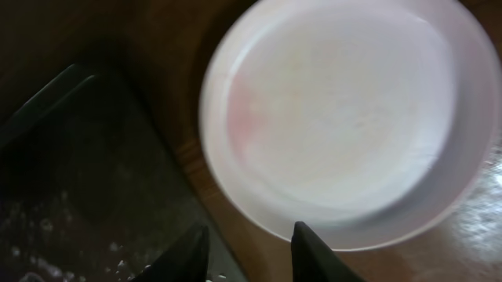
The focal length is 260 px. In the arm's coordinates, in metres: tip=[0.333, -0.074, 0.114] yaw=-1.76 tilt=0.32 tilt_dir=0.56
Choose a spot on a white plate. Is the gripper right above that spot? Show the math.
White plate: at (349, 106)
Where the gripper would land: (281, 156)
Offset right in the picture ≈ 0.049 m
Offset up in the picture ≈ 0.041 m
Picture right, in the arm's axes = (cos(yaw), sin(yaw)) = (cos(-1.76), sin(-1.76)) = (-0.188, -0.982)
Picture up, in the arm's axes = (-sin(yaw), cos(yaw)) = (0.982, -0.188)
Move = offset right * picture right + offset up * picture up = 0.049 * (-0.188, -0.982) + 0.041 * (0.982, -0.188) = (0.031, -0.056) m
New position = tip + move = (0.333, -0.074) + (0.031, -0.056) = (0.364, -0.130) m
Length of the move = sqrt(0.031^2 + (-0.056)^2) = 0.064 m
Lined up (within 0.02 m)? 0.064 >= 0.02, so no
